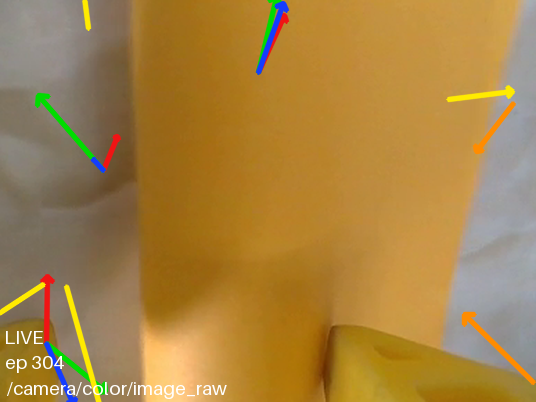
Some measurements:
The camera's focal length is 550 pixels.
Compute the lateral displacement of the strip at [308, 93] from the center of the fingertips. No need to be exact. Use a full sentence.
The lateral move that lines the hand up with the strip at [308, 93] is 2 cm to the right.
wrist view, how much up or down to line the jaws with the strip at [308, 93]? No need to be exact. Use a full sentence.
From the hand camera's perspective, the strip at [308, 93] is offset from the gripper centerline by 4 cm up.
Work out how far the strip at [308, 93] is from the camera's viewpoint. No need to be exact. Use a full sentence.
Along the camera's viewing axis, the strip at [308, 93] is 10 cm out.
